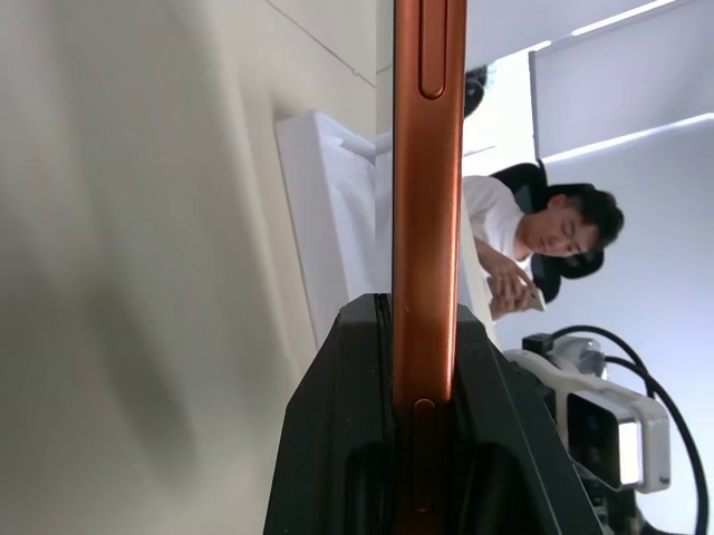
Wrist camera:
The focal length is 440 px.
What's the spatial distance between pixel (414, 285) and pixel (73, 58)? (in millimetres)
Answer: roughly 123 mm
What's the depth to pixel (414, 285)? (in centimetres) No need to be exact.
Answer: roughly 6 cm
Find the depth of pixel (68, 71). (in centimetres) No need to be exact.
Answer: roughly 12 cm
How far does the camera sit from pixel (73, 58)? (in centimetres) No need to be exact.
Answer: roughly 12 cm
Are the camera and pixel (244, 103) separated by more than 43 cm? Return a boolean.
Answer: false
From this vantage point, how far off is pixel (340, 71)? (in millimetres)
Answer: roughly 339 mm
